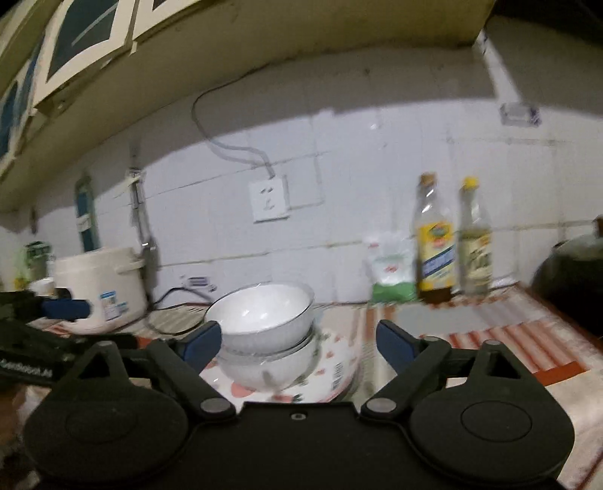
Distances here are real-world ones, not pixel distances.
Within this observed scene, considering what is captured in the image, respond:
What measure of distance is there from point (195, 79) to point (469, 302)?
0.808 m

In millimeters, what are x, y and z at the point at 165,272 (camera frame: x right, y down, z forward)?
(-389, 30, 767)

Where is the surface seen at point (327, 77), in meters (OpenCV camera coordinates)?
(0.071, -0.425, 0.543)

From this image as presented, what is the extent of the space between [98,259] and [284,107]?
57.8 cm

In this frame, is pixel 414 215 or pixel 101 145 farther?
pixel 101 145

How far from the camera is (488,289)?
0.488 m

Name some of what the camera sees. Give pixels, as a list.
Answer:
- bowls [264,324]

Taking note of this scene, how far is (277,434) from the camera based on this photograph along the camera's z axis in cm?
4.9

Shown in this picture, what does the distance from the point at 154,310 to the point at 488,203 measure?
0.963 metres

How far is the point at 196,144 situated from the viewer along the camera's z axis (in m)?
0.658

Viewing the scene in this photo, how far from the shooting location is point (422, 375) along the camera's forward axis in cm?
6.9

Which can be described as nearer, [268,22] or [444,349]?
[444,349]

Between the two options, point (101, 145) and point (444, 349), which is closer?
point (444, 349)

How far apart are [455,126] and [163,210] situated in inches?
30.68

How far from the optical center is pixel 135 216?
2.455 feet

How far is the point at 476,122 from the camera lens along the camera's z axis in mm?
478

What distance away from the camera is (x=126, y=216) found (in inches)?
30.20

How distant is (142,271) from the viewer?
759mm
